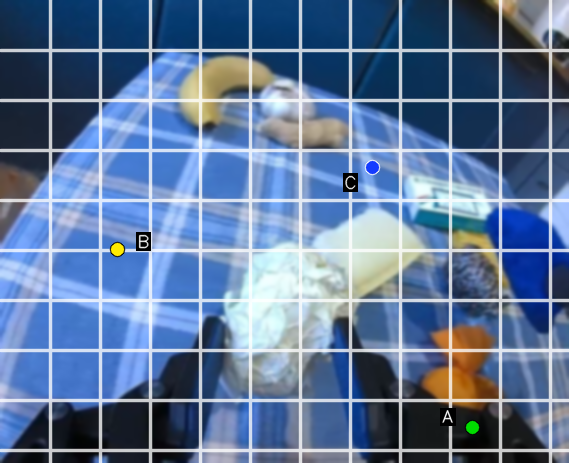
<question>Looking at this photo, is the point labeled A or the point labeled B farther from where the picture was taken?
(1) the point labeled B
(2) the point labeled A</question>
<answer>1</answer>
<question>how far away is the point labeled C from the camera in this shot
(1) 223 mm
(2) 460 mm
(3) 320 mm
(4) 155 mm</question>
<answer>3</answer>
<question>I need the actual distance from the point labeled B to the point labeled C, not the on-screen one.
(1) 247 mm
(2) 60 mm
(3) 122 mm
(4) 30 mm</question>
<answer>1</answer>
